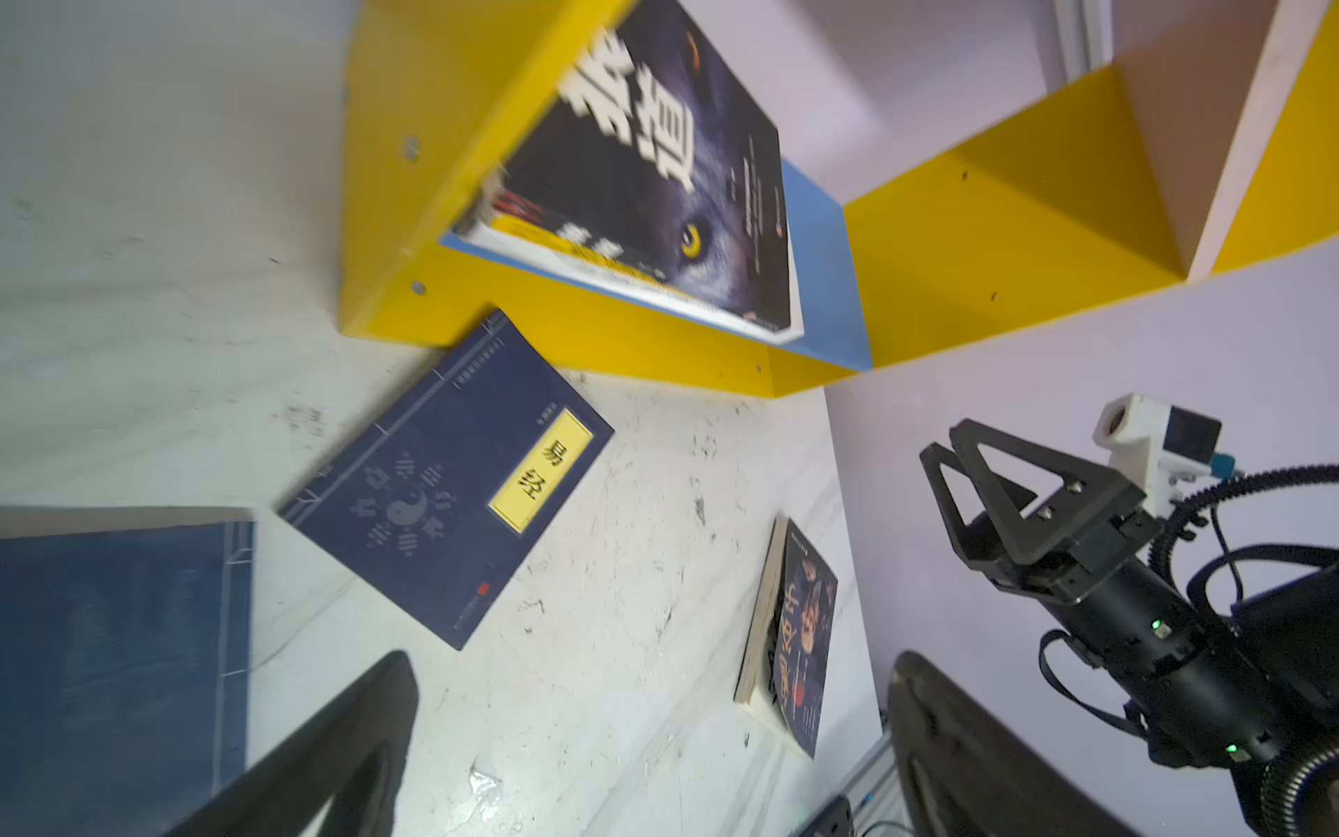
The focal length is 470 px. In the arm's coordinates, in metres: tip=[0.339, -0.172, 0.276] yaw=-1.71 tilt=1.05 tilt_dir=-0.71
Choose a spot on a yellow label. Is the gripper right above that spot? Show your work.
Yellow label: at (523, 495)
Spot straight below the gripper: (341, 632)
Gap right in the picture ~ 0.095 m
Gap up in the picture ~ 0.084 m
Picture right, in the arm's axes = (cos(yaw), sin(yaw)) = (cos(-1.71), sin(-1.71)) = (-0.139, -0.990)
Picture up, in the arm's axes = (-sin(yaw), cos(yaw)) = (0.990, -0.139)
Move = gap right * picture right + gap up * picture up = 0.095 * (-0.139, -0.990) + 0.084 * (0.990, -0.139) = (0.070, -0.106) m
Target = tip + move = (0.339, -0.172) + (0.070, -0.106) = (0.409, -0.278) m
Distance to move = sqrt(0.070**2 + (-0.106)**2) = 0.127 m
Lined up (within 0.02 m)? 0.127 >= 0.02, so no
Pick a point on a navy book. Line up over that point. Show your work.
Navy book: at (434, 503)
Spot straight below the gripper: (341, 632)
Gap right in the picture ~ 0.036 m
Gap up in the picture ~ 0.072 m
Picture right, in the arm's axes = (cos(yaw), sin(yaw)) = (cos(-1.71), sin(-1.71)) = (-0.139, -0.990)
Picture up, in the arm's axes = (-sin(yaw), cos(yaw)) = (0.990, -0.139)
Move = gap right * picture right + gap up * picture up = 0.036 * (-0.139, -0.990) + 0.072 * (0.990, -0.139) = (0.066, -0.046) m
Target = tip + move = (0.339, -0.172) + (0.066, -0.046) = (0.405, -0.218) m
Distance to move = sqrt(0.066**2 + (-0.046)**2) = 0.080 m
Lined up to begin with (within 0.02 m)? 0.080 >= 0.02, so no
